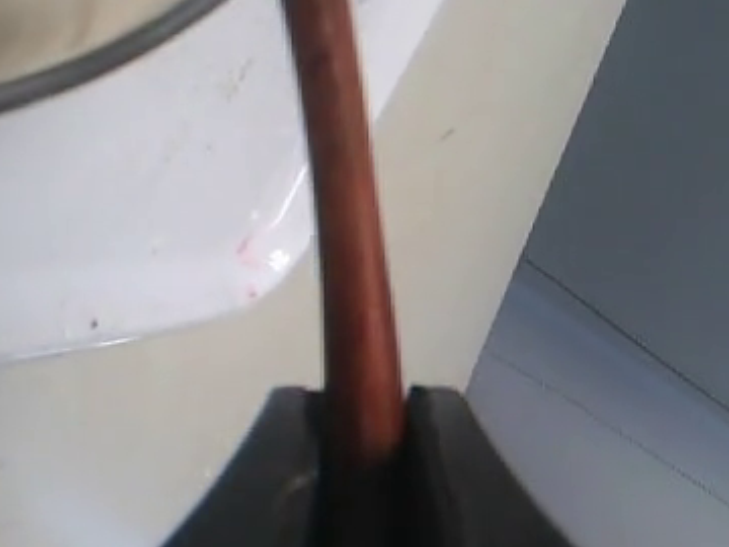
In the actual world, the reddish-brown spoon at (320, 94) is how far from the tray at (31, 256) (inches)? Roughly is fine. 6 in
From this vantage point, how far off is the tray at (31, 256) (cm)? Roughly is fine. 23 cm
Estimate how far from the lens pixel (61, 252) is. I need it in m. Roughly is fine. 0.24 m
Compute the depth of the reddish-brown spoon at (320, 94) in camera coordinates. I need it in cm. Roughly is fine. 10 cm
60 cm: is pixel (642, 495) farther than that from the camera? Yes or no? yes
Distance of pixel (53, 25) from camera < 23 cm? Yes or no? yes
